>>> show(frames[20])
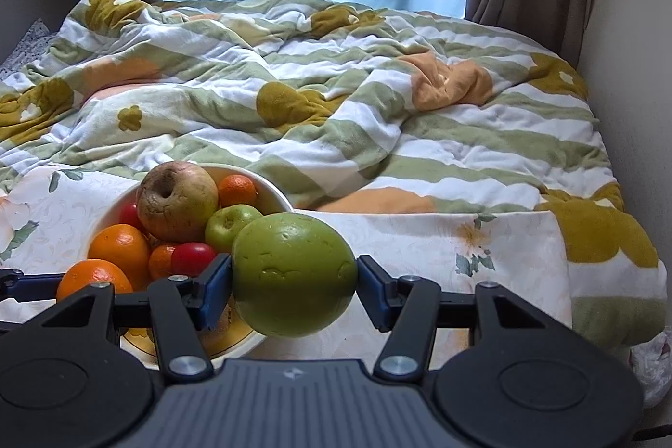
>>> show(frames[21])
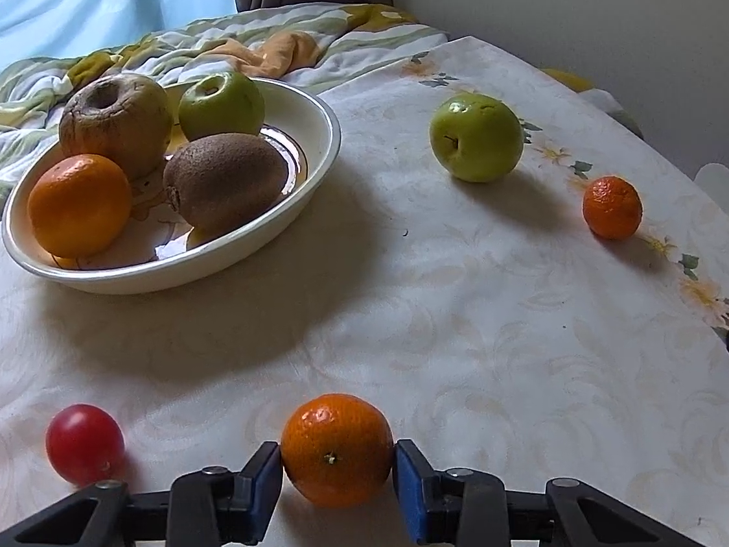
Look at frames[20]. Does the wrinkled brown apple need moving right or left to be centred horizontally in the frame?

right

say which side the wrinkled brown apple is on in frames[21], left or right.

left

